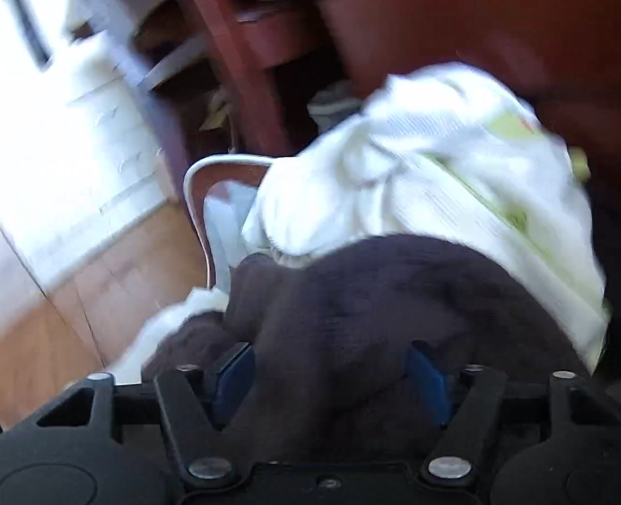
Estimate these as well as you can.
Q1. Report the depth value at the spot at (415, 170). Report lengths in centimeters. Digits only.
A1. 25.4

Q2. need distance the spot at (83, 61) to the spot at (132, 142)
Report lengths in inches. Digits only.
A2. 16.4

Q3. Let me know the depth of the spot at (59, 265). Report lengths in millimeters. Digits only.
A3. 1415

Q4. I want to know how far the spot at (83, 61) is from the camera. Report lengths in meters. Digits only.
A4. 1.307

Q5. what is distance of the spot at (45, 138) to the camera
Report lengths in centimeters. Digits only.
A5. 129.5

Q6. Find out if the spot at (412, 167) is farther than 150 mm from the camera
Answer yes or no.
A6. yes

